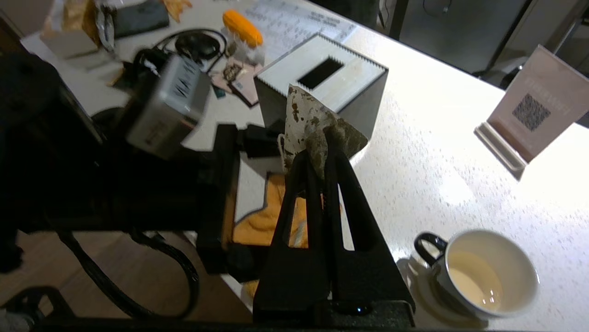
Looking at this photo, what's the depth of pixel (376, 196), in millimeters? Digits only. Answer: 474
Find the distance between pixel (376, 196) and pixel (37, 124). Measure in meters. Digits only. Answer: 0.423
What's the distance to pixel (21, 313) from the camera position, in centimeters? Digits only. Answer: 45.6
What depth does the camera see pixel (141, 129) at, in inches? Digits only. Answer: 6.6
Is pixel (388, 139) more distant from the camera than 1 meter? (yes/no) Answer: No
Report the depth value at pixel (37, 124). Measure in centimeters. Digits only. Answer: 15.0
